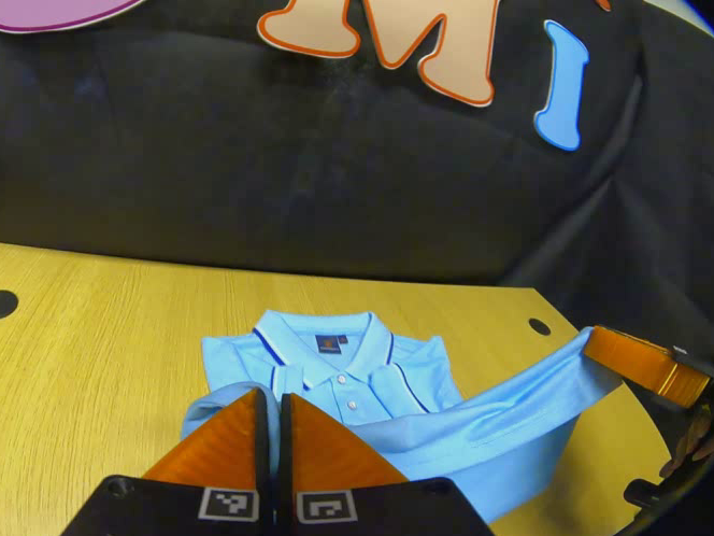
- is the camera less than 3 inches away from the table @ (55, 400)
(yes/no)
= No
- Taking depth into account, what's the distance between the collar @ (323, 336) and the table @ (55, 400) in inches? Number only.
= 10.7
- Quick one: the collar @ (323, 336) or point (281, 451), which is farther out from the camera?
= collar @ (323, 336)
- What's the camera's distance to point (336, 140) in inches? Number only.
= 14.0
